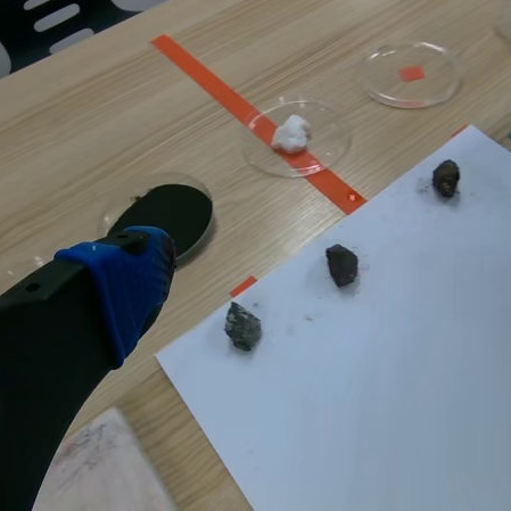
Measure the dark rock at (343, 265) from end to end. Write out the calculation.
Actual size ~ 2.6 cm
Edge pixels: (333, 245), (351, 281)
Size in the image = sqrt((351 - 333)**2 + (281 - 245)**2) = 40 px
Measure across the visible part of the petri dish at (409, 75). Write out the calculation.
Actual size ~ 9.1 cm
Edge pixels: (360, 75), (460, 75)
Size in the image = 460 - 360 = 100 px
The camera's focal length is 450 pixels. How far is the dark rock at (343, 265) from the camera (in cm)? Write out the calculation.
Distance = focal length * actual size / size in the image = 450 * 2.6 / 40 = 29.2 cm
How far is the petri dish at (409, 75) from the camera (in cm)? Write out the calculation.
Distance = focal length * actual size / size in the image = 450 * 9.1 / 100 = 41.0 cm
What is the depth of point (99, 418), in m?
0.25
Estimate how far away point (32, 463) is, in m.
0.07
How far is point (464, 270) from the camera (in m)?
0.29
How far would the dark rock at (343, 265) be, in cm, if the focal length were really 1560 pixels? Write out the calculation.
Distance = focal length * actual size / size in the image = 1560 * 2.6 / 40 = 101.4 cm
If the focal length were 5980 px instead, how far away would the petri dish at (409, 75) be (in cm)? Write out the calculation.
Distance = focal length * actual size / size in the image = 5980 * 9.1 / 100 = 544.2 cm
